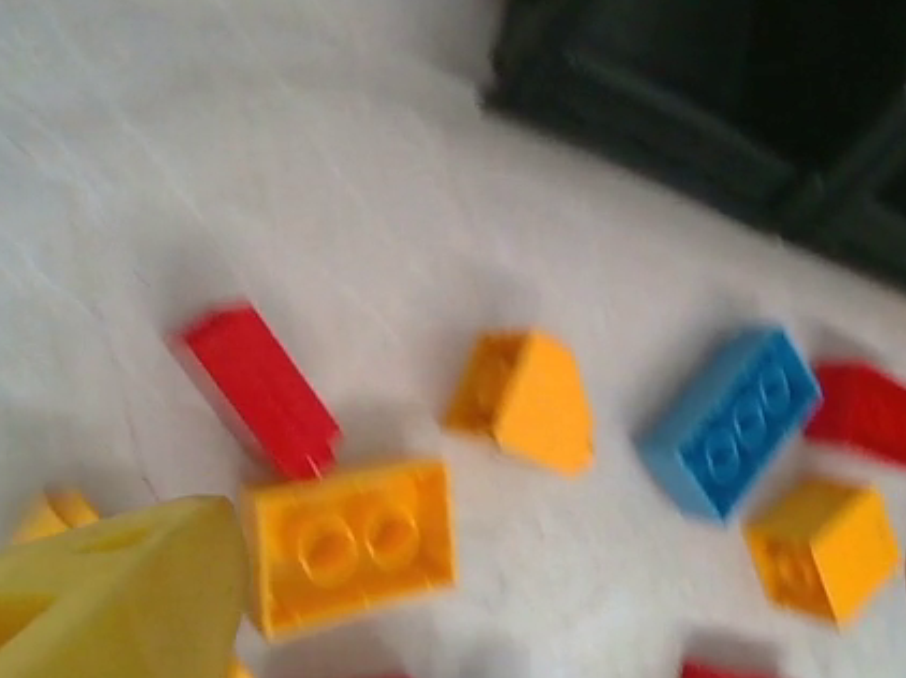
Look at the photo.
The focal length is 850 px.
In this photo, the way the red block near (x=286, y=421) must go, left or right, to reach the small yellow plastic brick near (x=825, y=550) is right.
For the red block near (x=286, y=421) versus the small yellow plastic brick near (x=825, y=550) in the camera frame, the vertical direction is up.
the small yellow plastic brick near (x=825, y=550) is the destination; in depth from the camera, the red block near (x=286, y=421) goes farther
